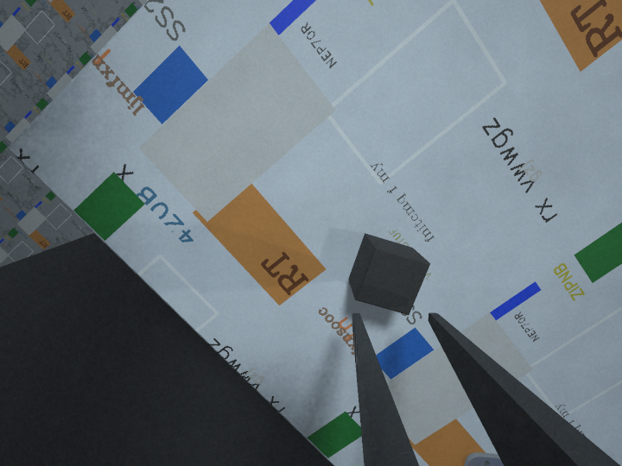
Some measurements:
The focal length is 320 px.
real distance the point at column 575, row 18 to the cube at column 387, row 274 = 147 millimetres
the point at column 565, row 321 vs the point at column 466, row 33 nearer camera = the point at column 466, row 33
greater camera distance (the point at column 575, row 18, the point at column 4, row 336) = the point at column 4, row 336
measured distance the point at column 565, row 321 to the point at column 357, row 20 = 199 millimetres
